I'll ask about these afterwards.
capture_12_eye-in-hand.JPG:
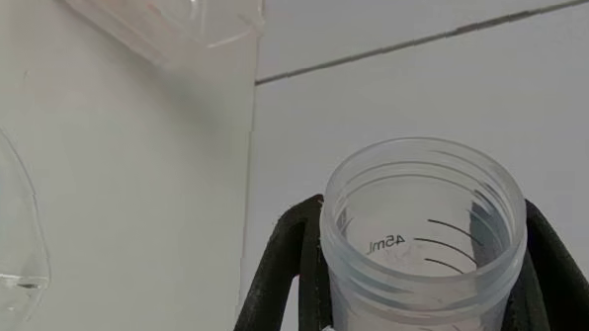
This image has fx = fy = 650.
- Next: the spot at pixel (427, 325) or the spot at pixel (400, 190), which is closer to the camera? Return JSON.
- {"result": "spot at pixel (427, 325)"}
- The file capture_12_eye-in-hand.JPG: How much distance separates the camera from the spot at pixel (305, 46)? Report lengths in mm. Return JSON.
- {"result_mm": 468}
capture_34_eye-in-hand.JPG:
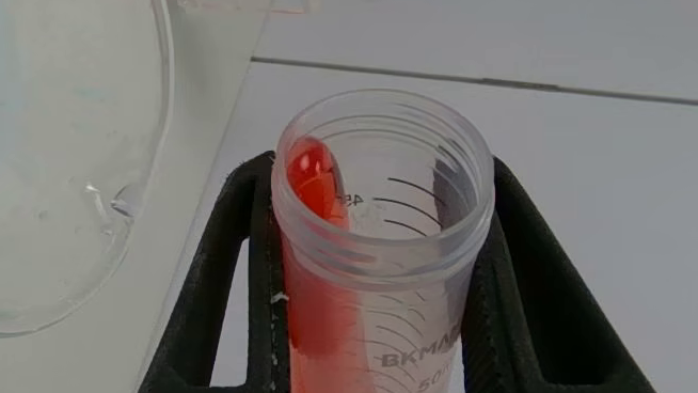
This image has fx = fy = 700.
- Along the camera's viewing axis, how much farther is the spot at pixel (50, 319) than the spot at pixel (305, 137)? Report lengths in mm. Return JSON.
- {"result_mm": 168}
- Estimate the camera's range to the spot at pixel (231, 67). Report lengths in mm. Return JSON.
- {"result_mm": 431}
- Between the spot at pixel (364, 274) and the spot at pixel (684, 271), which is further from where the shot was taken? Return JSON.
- {"result": "spot at pixel (684, 271)"}
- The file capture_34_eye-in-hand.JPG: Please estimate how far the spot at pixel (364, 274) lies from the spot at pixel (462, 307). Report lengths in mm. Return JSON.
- {"result_mm": 20}
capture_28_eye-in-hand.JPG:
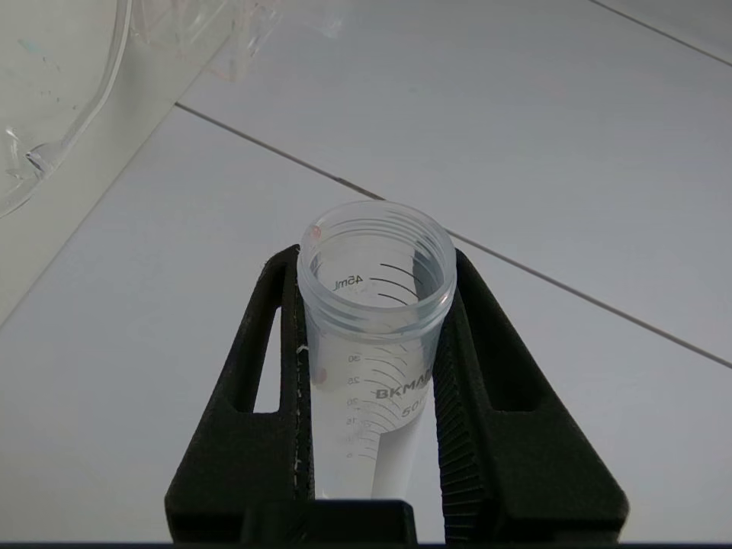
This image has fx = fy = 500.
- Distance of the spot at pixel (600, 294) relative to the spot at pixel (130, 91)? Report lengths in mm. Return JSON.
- {"result_mm": 406}
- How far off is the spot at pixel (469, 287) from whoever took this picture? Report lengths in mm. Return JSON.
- {"result_mm": 149}
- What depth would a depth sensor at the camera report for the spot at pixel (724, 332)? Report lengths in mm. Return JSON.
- {"result_mm": 450}
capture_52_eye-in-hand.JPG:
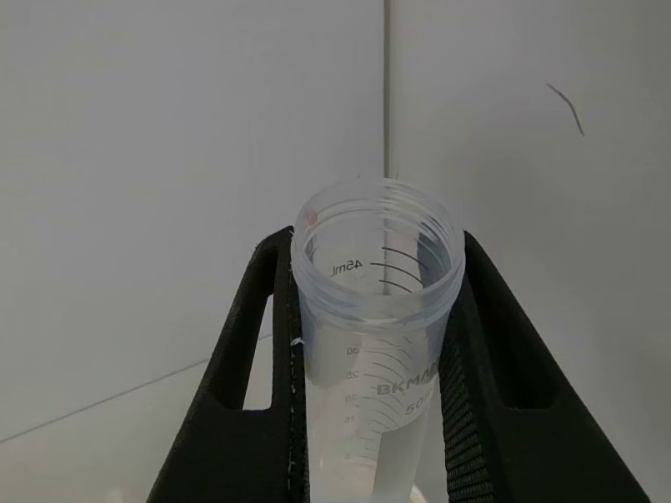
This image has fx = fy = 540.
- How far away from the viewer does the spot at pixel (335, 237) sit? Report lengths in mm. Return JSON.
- {"result_mm": 166}
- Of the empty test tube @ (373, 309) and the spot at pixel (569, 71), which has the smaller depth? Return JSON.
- {"result": "empty test tube @ (373, 309)"}
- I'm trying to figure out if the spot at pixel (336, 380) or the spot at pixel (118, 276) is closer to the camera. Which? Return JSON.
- {"result": "spot at pixel (336, 380)"}
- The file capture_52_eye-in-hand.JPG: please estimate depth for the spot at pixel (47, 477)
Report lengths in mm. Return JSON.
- {"result_mm": 343}
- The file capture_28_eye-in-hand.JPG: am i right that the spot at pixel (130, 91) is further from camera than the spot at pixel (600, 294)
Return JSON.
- {"result": false}
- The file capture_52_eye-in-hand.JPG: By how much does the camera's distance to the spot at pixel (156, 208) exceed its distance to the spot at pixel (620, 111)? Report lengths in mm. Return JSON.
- {"result_mm": 129}
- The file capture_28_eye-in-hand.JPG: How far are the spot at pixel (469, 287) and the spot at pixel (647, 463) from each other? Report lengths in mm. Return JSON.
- {"result_mm": 332}
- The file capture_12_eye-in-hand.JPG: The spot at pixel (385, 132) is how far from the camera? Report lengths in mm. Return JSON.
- {"result_mm": 405}
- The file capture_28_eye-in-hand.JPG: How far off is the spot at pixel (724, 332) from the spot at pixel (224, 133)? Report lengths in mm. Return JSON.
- {"result_mm": 460}
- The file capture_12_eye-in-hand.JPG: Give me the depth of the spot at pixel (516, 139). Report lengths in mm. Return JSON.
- {"result_mm": 360}
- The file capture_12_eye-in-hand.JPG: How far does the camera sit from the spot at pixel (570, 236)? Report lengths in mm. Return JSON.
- {"result_mm": 324}
